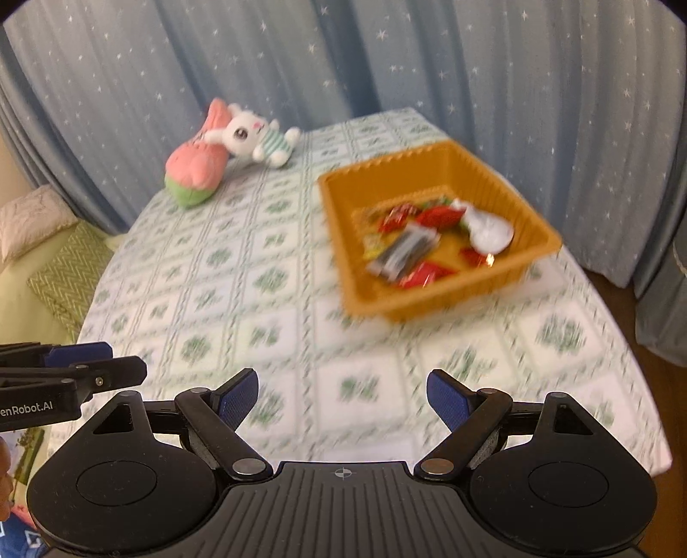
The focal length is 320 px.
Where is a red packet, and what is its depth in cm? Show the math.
Location: (428, 272)
Edge pixels: (398, 285), (442, 266)
Apparent span = √((442 − 398)² + (285 − 266)²) = 48 px
Physical span ≈ 4.9 cm
Distance from the camera = focal length × physical span ÷ apparent span = 320 × 4.9 ÷ 48 = 32.7 cm
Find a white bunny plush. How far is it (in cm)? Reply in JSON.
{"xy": [249, 136], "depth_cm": 59.1}
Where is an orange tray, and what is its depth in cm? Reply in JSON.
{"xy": [440, 169], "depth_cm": 44.4}
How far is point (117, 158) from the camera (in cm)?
99.6
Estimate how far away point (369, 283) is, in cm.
34.8
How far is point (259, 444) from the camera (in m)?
0.276
